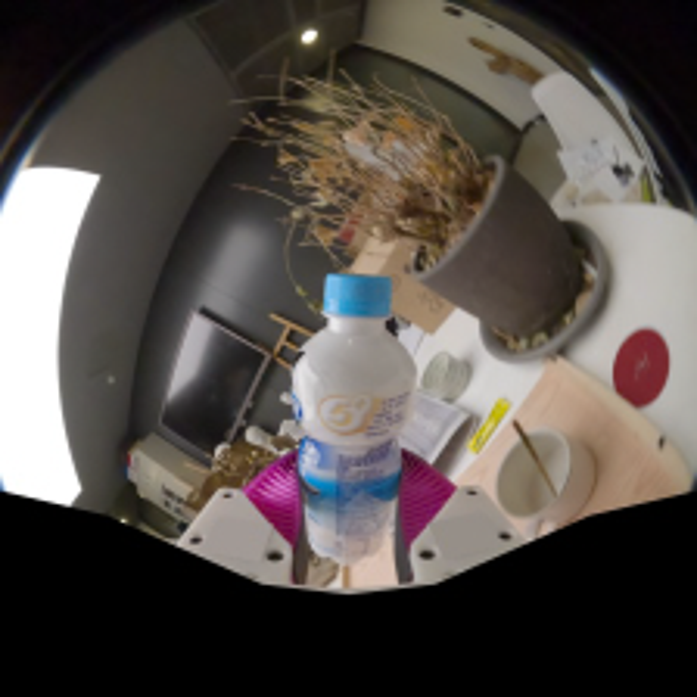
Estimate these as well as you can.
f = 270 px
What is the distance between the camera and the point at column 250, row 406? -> ~252.8 cm
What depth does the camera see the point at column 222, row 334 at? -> ~233.2 cm
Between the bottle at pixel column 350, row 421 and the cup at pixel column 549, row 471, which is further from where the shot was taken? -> The cup
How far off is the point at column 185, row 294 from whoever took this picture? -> ~232.0 cm
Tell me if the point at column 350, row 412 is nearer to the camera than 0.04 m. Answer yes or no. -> No
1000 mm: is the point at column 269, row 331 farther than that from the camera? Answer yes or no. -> Yes
